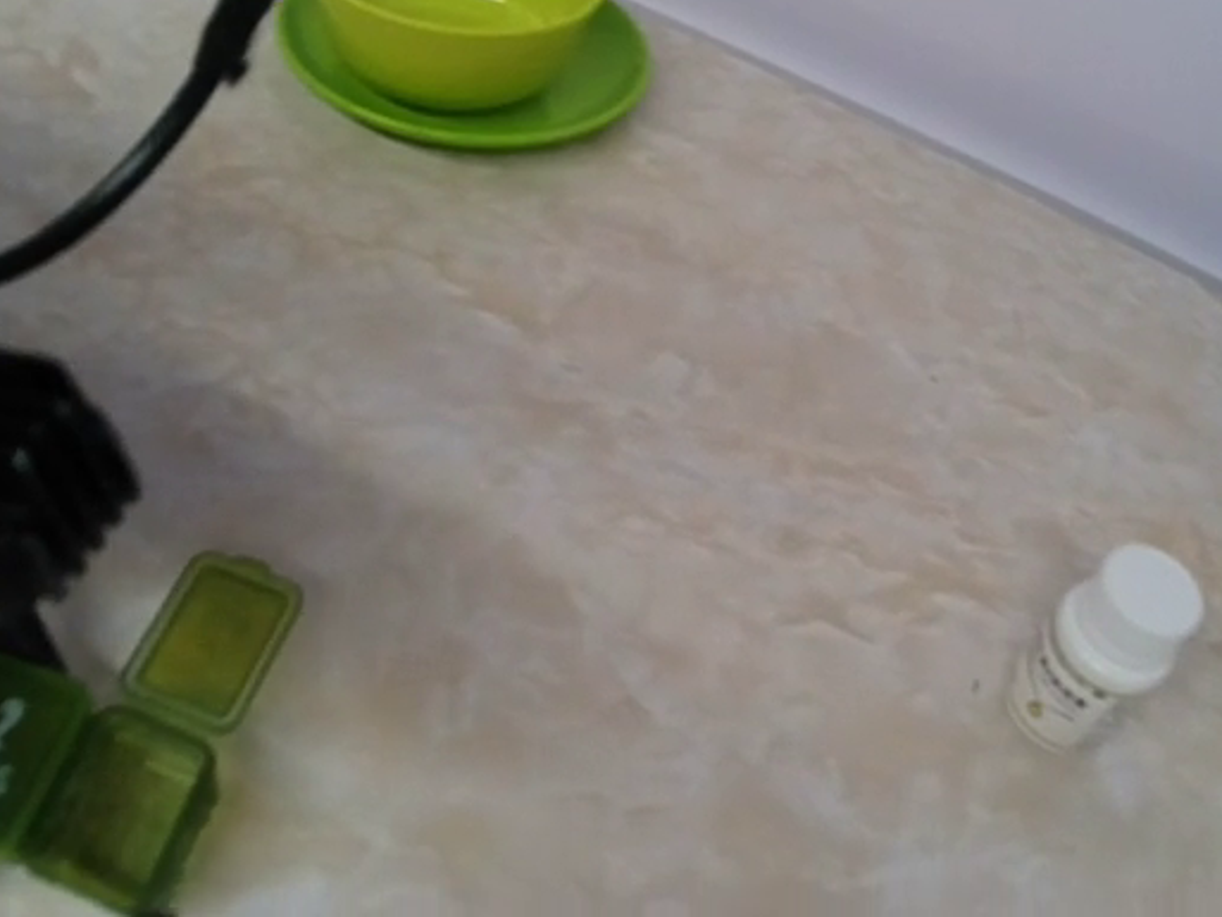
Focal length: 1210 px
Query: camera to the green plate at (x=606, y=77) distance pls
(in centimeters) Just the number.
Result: 48.3
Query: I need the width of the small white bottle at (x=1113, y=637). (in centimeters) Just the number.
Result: 3.1
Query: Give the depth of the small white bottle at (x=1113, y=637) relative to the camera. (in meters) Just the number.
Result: 0.291
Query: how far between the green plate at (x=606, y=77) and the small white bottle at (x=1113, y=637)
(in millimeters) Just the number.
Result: 301
